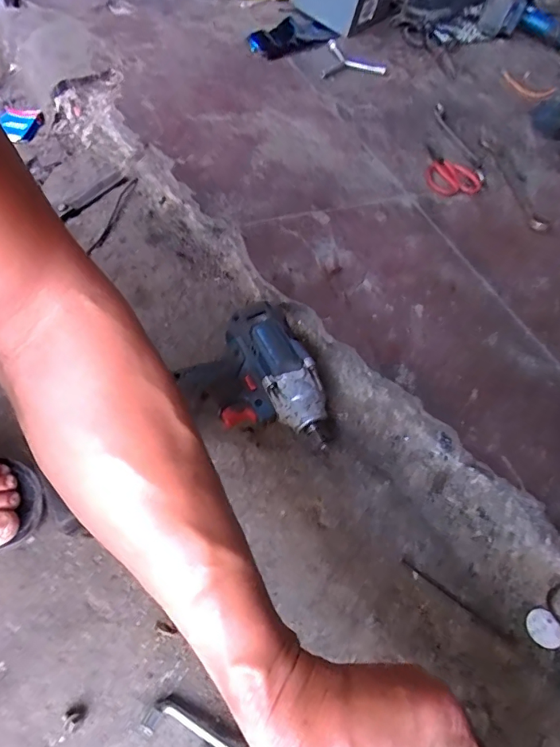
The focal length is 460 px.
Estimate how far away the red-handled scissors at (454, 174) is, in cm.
68.1
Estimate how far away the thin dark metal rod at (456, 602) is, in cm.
35.9
